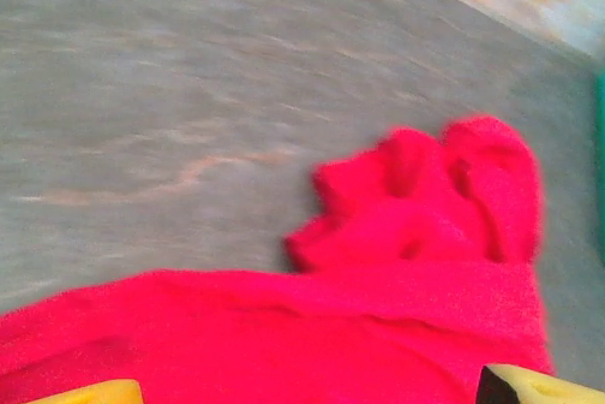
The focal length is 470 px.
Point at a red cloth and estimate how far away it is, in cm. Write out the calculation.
Pixel: (321, 384)
Endpoints: (19, 310), (541, 310)
Apparent size = 541 - 19 = 522 px
Physical size ≈ 33.4 cm
Distance from the camera = focal length · physical size / apparent size = 470 · 33.4 / 522 = 30.1 cm
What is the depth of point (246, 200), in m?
0.329
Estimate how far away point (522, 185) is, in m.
0.384
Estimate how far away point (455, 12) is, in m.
0.504
